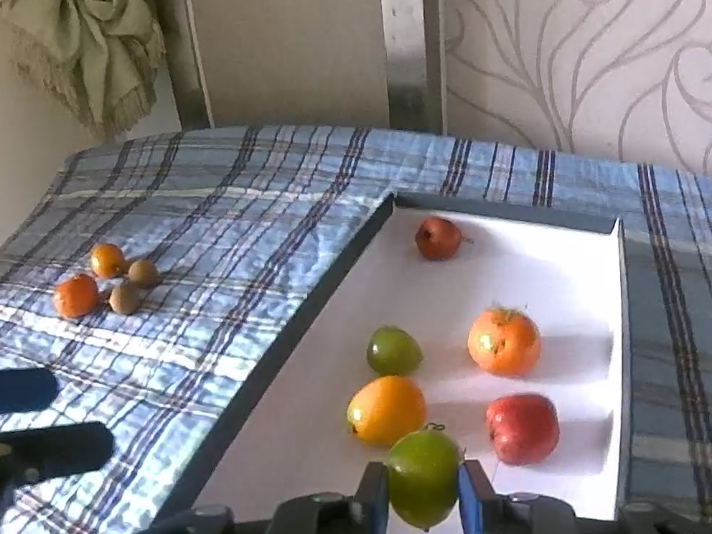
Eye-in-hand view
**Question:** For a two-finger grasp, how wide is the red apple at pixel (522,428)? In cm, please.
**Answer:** 3.3 cm.

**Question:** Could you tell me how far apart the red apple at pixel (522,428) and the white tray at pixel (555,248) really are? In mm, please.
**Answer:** 186 mm.

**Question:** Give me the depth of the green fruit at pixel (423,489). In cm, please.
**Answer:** 13.4 cm.

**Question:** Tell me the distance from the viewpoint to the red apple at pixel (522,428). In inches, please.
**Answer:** 9.2 in.

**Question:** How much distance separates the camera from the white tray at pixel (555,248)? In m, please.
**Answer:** 0.377 m.

